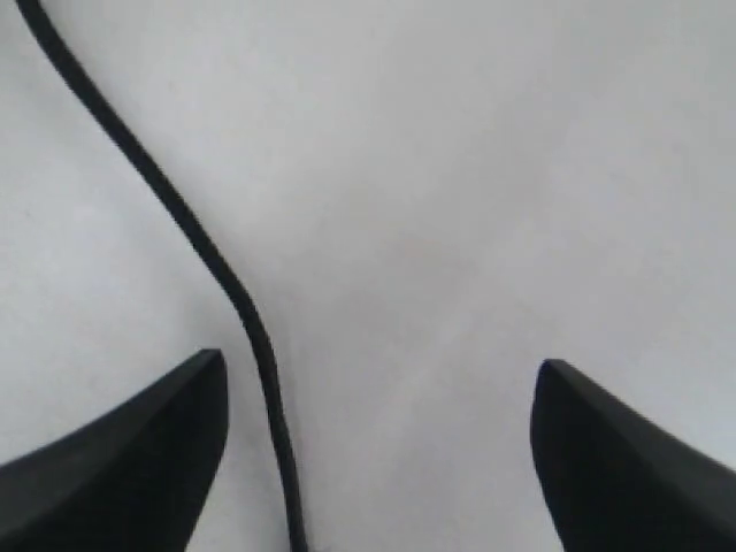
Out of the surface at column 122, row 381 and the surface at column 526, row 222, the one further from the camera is the surface at column 526, row 222.
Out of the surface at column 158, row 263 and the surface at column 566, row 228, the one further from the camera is the surface at column 566, row 228.
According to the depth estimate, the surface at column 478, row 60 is 22 cm from the camera.
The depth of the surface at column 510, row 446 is 23 cm.
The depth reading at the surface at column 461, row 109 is 22 cm.
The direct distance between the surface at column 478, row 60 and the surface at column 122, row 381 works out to 17 cm.
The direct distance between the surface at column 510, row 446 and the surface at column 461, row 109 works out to 14 cm.
